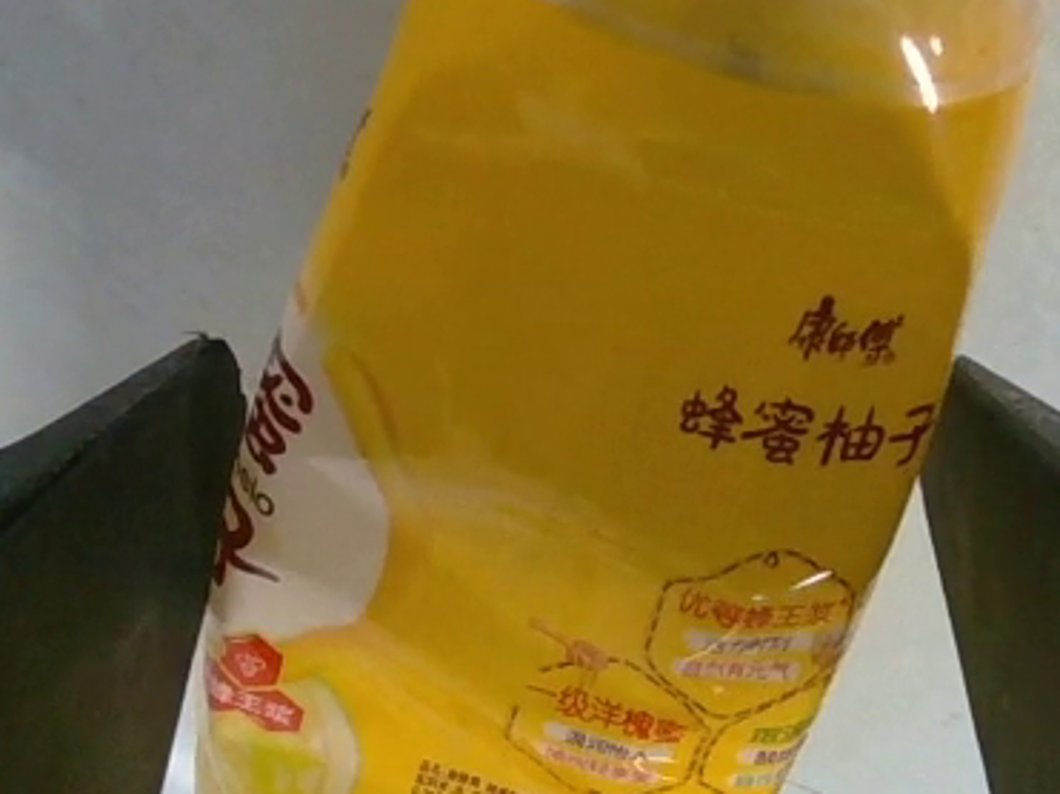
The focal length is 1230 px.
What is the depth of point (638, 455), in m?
0.11
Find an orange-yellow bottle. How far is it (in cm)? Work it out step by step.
Location: (604, 381)
Edge pixels: (346, 160), (953, 333)
Span in the image = sqrt((953 - 346)**2 + (333 - 160)**2) = 631 px
True span ~ 5.4 cm
Distance from the camera = focal length * true span / span in the image = 1230 * 5.4 / 631 = 10.5 cm
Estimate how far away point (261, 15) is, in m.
0.14
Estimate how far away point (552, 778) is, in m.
0.12
